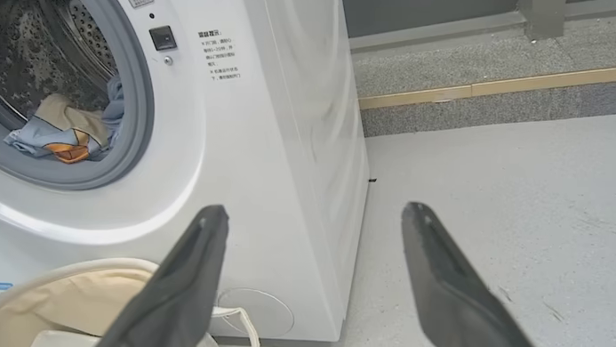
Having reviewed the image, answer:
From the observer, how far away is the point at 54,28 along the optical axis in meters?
0.629

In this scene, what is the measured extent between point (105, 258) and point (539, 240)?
68.8cm

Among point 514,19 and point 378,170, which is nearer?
point 378,170

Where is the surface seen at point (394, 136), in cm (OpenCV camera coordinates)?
(22.2, -9.7, 113.2)

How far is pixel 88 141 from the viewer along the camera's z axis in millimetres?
619

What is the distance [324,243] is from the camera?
575mm

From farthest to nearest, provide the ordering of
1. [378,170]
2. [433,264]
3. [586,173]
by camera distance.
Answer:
1. [378,170]
2. [586,173]
3. [433,264]

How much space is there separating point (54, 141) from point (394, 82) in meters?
0.800

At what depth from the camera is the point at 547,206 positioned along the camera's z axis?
2.643ft

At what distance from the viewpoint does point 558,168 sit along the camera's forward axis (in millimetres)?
884

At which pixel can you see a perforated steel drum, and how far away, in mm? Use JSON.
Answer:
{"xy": [33, 39], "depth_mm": 624}

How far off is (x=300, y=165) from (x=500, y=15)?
1.003 metres

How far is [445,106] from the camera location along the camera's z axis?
1073 mm

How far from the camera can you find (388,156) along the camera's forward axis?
3.466 feet

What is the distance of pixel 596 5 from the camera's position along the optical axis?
1149 millimetres

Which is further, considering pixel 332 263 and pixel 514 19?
pixel 514 19

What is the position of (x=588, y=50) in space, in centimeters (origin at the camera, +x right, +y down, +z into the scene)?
(69.0, -30.3, 104.3)

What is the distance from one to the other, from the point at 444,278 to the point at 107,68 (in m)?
0.659
